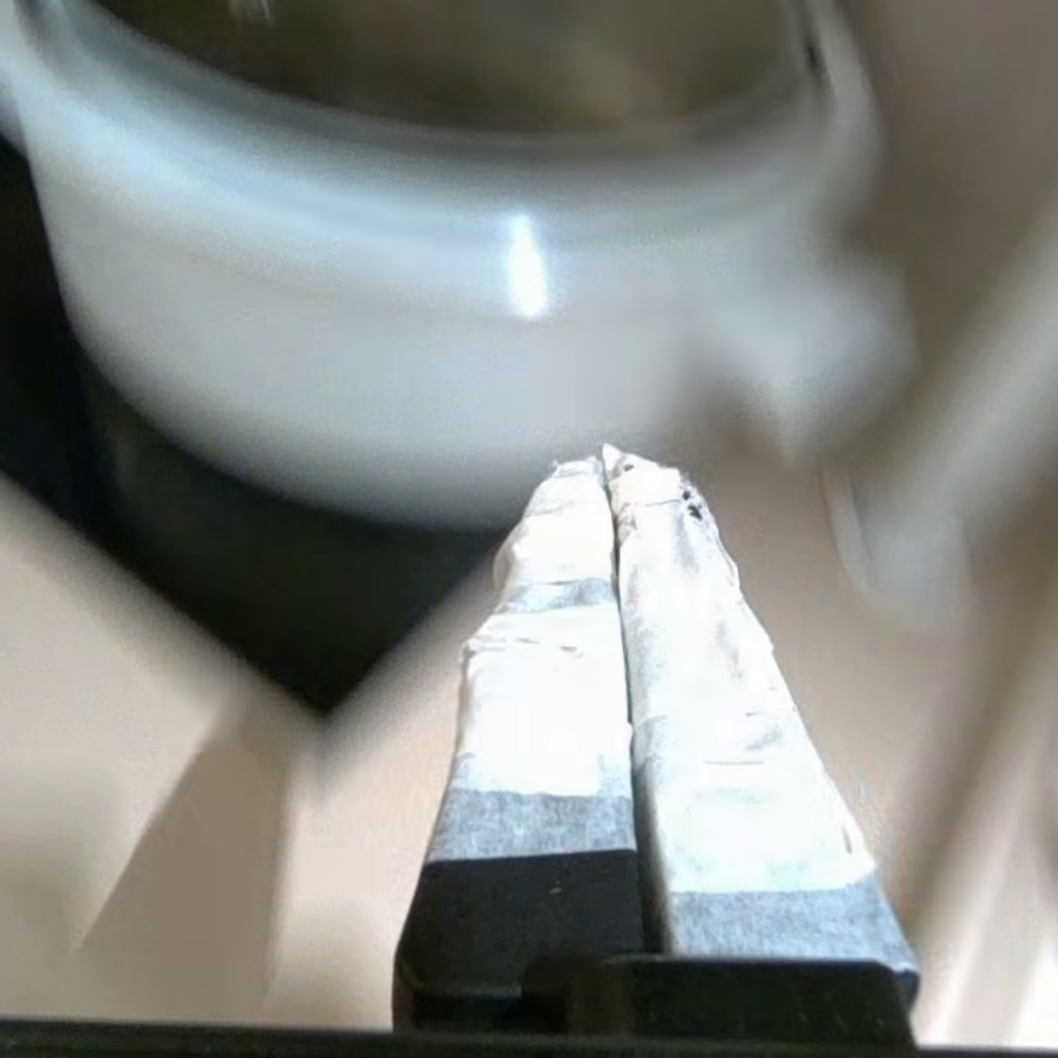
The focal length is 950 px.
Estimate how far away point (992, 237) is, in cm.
48.9
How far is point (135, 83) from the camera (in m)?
0.277
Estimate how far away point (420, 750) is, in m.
0.269
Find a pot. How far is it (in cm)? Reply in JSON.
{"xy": [353, 338], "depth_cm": 29.7}
